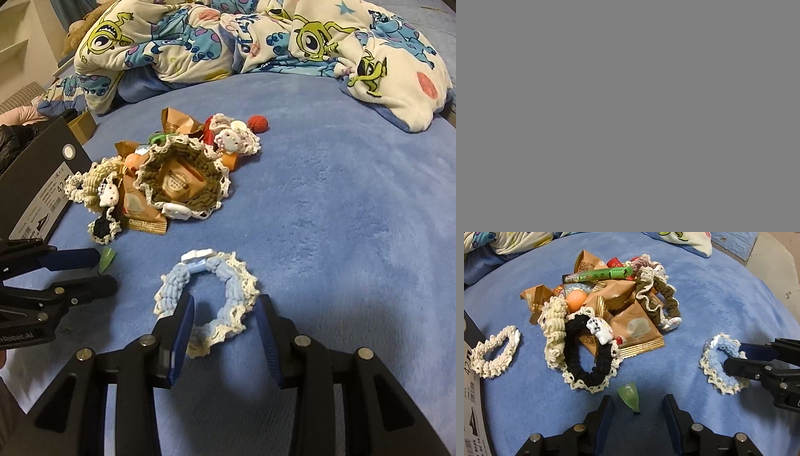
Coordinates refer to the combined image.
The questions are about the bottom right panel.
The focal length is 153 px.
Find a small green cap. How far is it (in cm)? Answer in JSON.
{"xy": [630, 395], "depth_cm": 12.3}
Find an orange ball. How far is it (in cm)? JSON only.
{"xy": [575, 300], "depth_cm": 13.1}
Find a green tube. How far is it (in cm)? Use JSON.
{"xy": [599, 276], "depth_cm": 13.9}
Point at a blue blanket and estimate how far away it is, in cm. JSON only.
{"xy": [705, 297], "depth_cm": 19.5}
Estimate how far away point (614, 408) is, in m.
0.117
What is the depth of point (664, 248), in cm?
29.6
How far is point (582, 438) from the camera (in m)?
0.071
